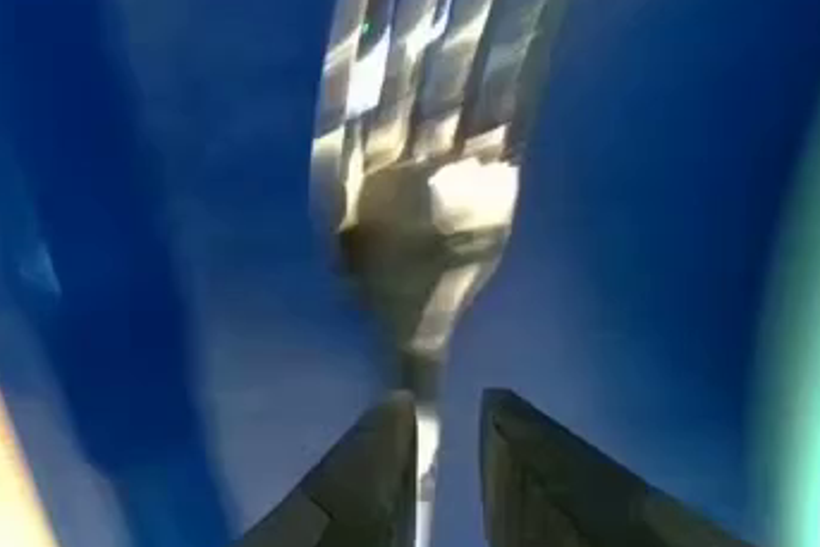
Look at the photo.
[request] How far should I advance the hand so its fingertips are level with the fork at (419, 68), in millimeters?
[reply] 7 millimeters.
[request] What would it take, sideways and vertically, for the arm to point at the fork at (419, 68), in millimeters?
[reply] Left: 3 millimeters / up: 48 millimeters.
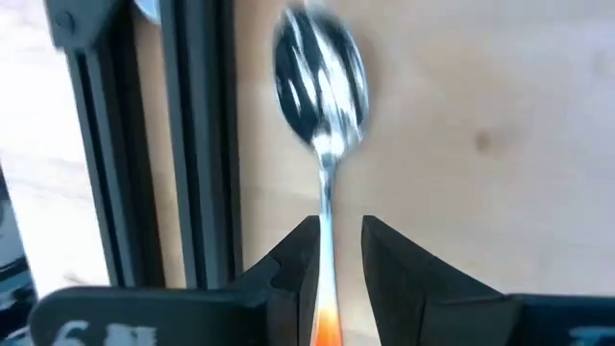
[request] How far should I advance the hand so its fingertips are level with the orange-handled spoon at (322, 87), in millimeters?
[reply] 18 millimeters.
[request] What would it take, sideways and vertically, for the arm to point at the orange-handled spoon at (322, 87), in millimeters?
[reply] Left: 6 millimeters / up: 47 millimeters.
